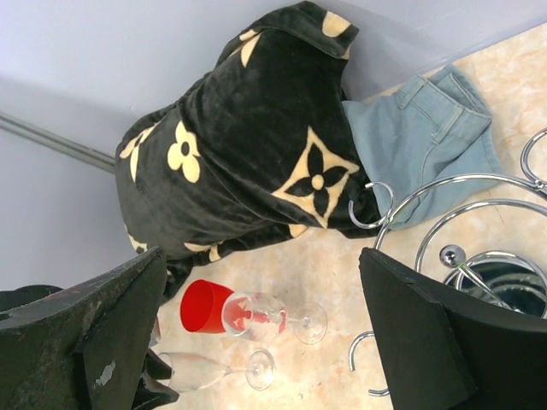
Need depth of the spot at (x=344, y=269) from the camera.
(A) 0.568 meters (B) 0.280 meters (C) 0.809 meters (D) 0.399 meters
(A)

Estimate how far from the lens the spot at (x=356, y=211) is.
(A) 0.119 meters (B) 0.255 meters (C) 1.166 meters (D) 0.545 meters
(D)

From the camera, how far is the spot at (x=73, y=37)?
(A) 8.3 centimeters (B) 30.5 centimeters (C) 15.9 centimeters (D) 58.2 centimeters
(D)

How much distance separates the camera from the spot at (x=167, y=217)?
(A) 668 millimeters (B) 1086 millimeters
(A)

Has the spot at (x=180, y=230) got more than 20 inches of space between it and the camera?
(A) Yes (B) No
(A)

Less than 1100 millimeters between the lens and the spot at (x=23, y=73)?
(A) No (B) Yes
(B)

